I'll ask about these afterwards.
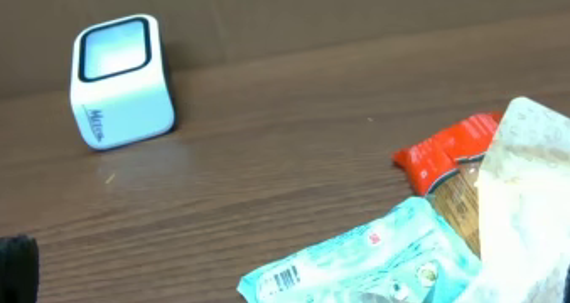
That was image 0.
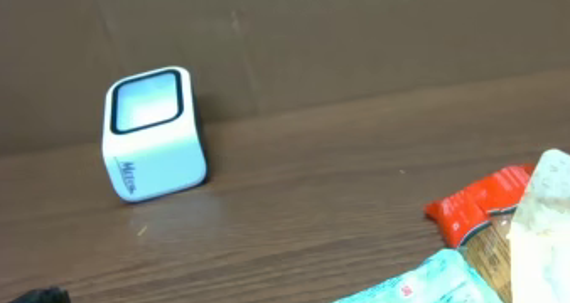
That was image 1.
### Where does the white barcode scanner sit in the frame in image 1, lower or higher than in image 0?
lower

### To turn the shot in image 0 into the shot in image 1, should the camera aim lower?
no

